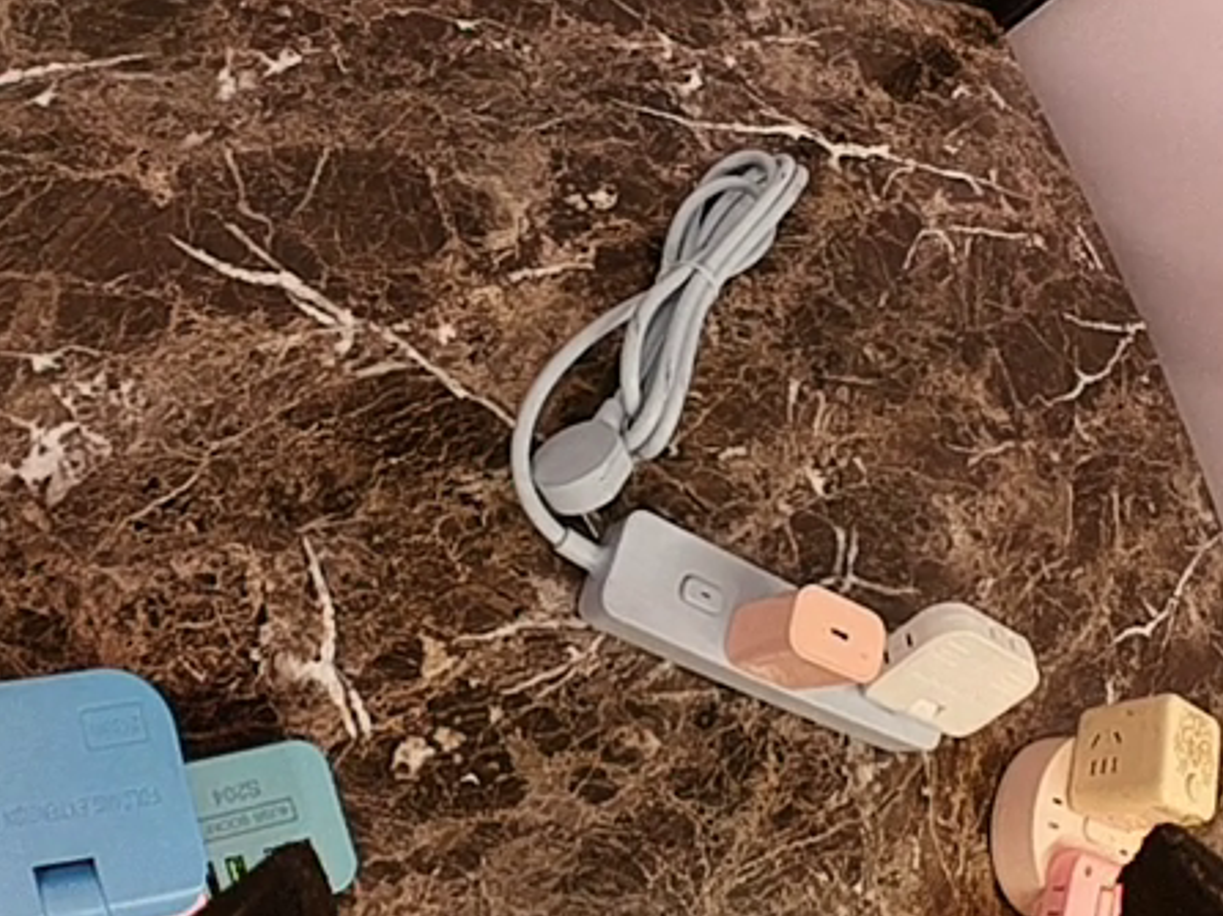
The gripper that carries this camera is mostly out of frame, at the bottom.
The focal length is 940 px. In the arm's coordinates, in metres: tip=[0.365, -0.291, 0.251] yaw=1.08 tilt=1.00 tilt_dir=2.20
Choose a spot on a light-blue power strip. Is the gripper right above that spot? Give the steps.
Light-blue power strip: at (261, 799)
Where the gripper would land: (346, 831)
Error right in the picture ~ -0.027 m
Error up in the picture ~ 0.007 m
Picture right, in the arm's axes = (cos(yaw), sin(yaw)) = (cos(1.08), sin(1.08)) = (0.471, 0.882)
Picture up, in the arm's axes = (-sin(yaw), cos(yaw)) = (-0.882, 0.471)
Move = error right * picture right + error up * picture up = -0.027 * (0.471, 0.882) + 0.007 * (-0.882, 0.471) = (-0.019, -0.021) m
New position = tip + move = (0.365, -0.291) + (-0.019, -0.021) = (0.346, -0.312) m
Distance to move = sqrt((-0.019)**2 + (-0.021)**2) = 0.028 m
Lined up (within 0.02 m)? 0.028 >= 0.02, so no
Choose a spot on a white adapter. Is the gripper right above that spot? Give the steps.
White adapter: at (958, 673)
Where the gripper would land: (346, 831)
Error right in the picture ~ 0.226 m
Error up in the picture ~ 0.064 m
Picture right, in the arm's axes = (cos(yaw), sin(yaw)) = (cos(1.08), sin(1.08)) = (0.471, 0.882)
Picture up, in the arm's axes = (-sin(yaw), cos(yaw)) = (-0.882, 0.471)
Move = error right * picture right + error up * picture up = 0.226 * (0.471, 0.882) + 0.064 * (-0.882, 0.471) = (0.050, 0.229) m
New position = tip + move = (0.365, -0.291) + (0.050, 0.229) = (0.415, -0.062) m
Distance to move = sqrt(0.050**2 + 0.229**2) = 0.234 m
Lined up (within 0.02 m)? 0.234 >= 0.02, so no
